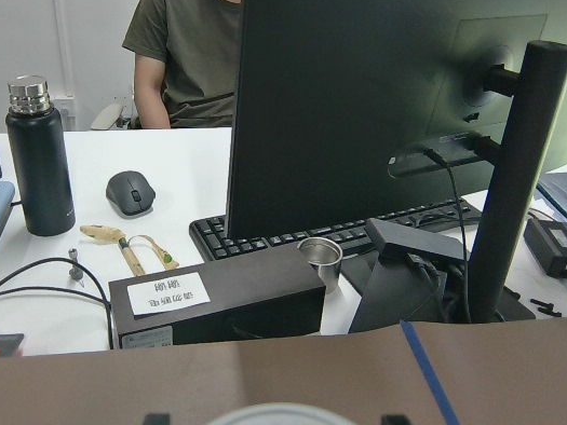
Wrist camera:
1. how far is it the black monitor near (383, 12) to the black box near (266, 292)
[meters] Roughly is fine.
0.31 meters.
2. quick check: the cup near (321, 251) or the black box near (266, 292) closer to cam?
The black box.
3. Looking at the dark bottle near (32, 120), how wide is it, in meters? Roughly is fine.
0.07 meters.
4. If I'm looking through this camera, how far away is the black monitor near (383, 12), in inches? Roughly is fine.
17 inches.
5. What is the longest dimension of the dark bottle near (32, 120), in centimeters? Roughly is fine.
23 centimeters.
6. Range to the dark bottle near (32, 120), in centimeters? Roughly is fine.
65 centimeters.
